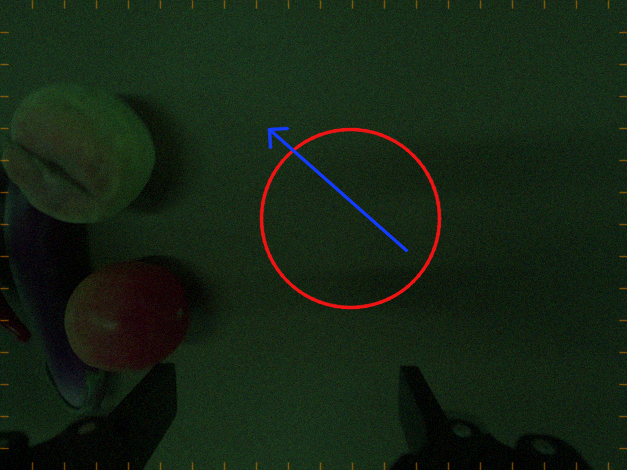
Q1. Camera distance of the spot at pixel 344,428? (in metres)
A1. 0.32

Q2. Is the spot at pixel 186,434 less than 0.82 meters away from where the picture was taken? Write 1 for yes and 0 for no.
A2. 1

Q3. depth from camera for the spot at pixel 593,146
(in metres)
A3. 0.22

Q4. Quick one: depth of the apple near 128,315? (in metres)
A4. 0.24

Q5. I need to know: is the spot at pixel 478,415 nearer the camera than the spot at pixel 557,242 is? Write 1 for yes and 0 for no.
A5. 0

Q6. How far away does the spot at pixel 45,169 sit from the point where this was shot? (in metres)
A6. 0.21

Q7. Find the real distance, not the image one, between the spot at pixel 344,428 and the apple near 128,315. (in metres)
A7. 0.20

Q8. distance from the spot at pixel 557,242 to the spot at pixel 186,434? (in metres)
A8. 0.35

